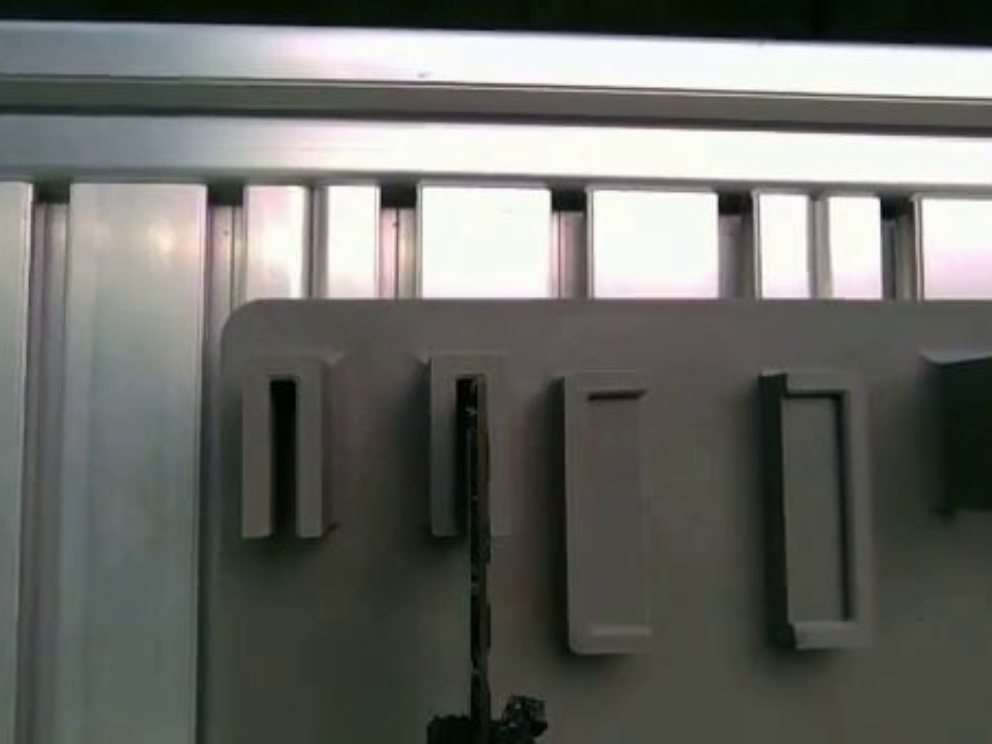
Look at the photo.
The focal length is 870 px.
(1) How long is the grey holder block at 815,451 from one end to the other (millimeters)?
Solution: About 57 millimeters.
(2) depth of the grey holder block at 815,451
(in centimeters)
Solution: It's 18.3 centimeters away.
